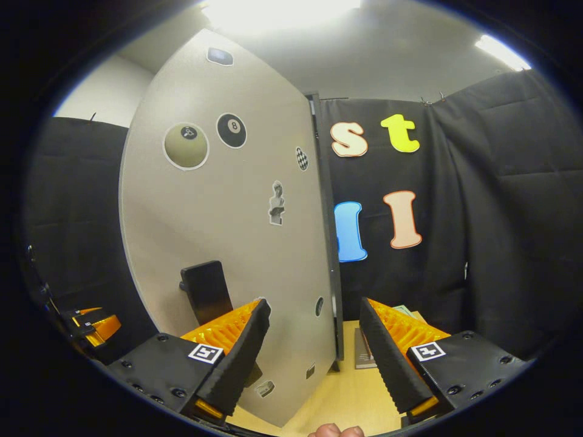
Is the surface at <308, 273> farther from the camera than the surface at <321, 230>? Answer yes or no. no
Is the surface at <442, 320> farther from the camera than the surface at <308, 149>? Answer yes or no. yes
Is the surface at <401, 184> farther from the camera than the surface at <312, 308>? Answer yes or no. yes
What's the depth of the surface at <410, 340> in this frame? 7.0 cm
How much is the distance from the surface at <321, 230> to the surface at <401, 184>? 70.8 cm
